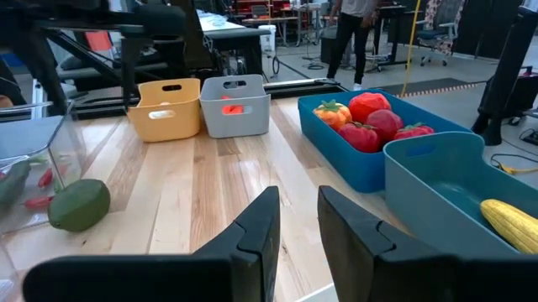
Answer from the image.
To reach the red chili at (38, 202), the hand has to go left.
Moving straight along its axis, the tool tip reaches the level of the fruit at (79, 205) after 18 cm.
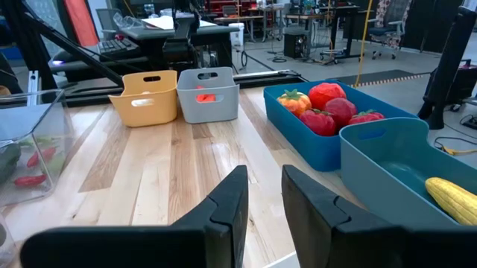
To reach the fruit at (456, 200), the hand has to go right.
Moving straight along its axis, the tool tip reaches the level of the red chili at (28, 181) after 20 cm.
